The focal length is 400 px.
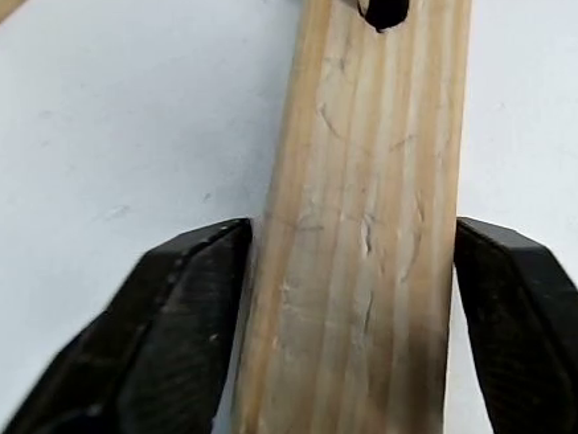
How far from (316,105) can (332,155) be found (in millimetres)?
13

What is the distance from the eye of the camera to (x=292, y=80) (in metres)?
0.097

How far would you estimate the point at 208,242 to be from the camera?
0.084m

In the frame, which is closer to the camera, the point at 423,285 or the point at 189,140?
the point at 423,285

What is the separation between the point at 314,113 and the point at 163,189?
4.7cm

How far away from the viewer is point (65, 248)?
11.2 cm

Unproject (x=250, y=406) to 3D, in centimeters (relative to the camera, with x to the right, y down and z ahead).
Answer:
(-0.7, 3.7, 8.0)

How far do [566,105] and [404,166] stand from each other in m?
0.063

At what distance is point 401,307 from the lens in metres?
0.079

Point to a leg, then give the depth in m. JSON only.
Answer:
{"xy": [361, 218], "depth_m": 0.085}

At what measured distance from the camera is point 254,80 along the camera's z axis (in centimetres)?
11.9

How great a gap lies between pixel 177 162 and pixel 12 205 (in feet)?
0.142

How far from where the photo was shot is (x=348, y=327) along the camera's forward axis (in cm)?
7.9

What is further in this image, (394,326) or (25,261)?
(25,261)

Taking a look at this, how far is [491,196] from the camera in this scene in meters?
0.105

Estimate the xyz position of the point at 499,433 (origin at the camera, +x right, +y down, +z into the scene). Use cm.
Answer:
(3.8, 4.0, 6.9)

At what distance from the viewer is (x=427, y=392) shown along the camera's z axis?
0.075 m
